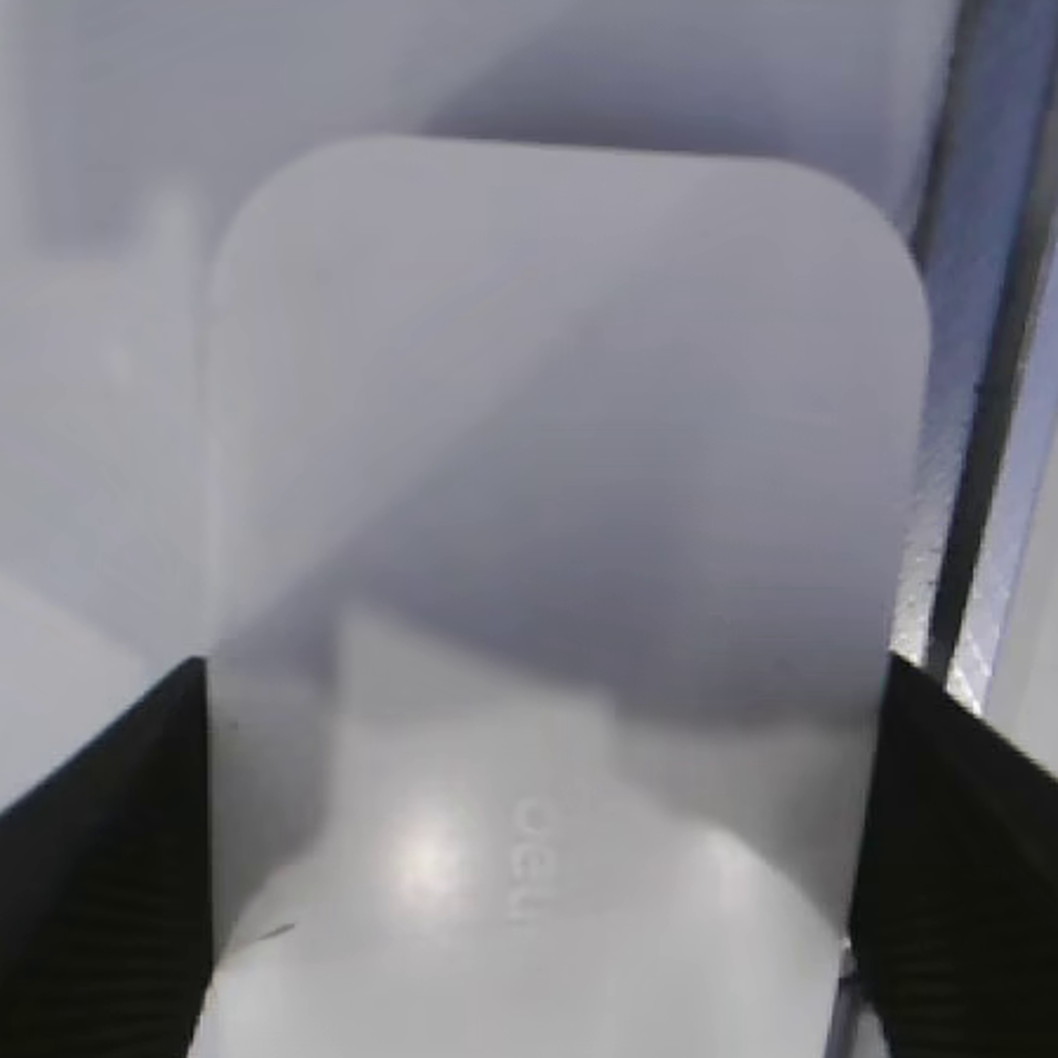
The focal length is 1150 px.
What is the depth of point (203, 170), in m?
0.12
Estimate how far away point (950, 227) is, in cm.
12.4
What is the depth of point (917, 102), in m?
0.12
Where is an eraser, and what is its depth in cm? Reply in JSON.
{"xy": [564, 503], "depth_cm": 10.1}
